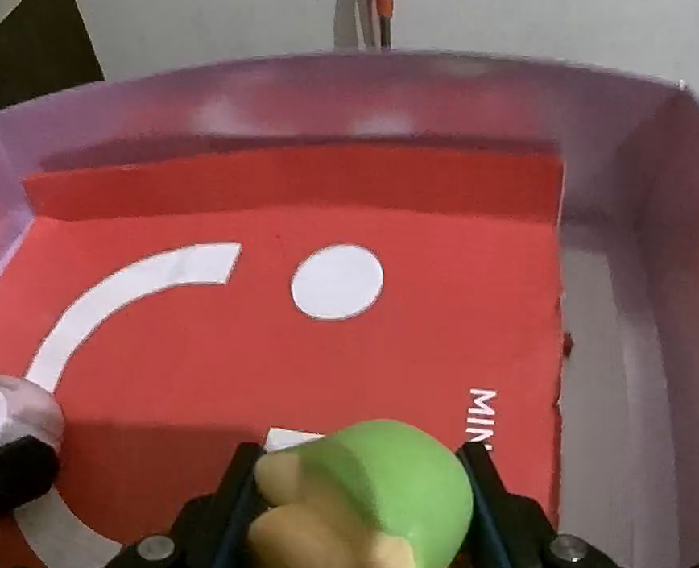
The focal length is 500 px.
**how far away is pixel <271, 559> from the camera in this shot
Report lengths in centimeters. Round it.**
Approx. 8 centimeters.

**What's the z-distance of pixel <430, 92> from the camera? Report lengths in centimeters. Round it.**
Approx. 15 centimeters.

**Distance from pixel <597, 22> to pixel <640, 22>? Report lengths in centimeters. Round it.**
Approx. 10 centimeters.

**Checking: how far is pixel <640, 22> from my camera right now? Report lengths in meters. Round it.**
Approx. 0.84 meters.

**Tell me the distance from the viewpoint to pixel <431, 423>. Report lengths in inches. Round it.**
Approx. 5 inches.

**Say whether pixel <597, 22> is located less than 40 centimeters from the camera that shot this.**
No.

